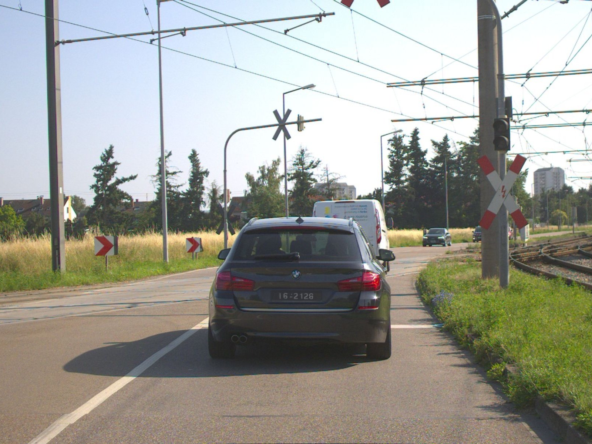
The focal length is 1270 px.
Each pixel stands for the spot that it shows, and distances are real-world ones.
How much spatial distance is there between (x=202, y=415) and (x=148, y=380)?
2111 mm

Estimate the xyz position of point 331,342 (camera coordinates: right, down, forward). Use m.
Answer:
(0.33, 1.11, 11.72)

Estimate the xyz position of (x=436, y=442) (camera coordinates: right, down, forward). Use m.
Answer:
(0.93, 1.46, 8.41)

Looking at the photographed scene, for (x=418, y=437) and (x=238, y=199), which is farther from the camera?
(x=238, y=199)

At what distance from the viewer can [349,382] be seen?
37.0 ft

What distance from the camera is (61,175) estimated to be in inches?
1210

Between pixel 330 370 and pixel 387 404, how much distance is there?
7.15 feet

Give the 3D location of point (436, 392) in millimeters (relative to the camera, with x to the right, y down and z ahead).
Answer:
(1199, 1438, 10798)

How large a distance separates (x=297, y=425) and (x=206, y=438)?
0.85 m

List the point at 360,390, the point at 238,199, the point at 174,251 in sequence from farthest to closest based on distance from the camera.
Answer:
1. the point at 238,199
2. the point at 174,251
3. the point at 360,390

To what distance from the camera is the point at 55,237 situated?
110 ft

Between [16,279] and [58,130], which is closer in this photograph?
[16,279]

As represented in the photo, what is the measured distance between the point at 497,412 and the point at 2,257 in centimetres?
2293

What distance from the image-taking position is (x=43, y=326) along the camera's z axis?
1666cm

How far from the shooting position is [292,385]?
1125 cm

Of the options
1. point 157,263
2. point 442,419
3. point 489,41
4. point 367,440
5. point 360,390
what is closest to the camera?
point 367,440

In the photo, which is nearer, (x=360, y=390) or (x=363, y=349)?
(x=360, y=390)

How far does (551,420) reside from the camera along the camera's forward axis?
903 cm

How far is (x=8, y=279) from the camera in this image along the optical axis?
89.4ft

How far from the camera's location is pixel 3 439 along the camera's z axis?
8.41 meters

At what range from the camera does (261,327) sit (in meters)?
11.8

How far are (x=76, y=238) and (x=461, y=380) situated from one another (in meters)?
20.5

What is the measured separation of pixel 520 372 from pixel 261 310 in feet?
8.18
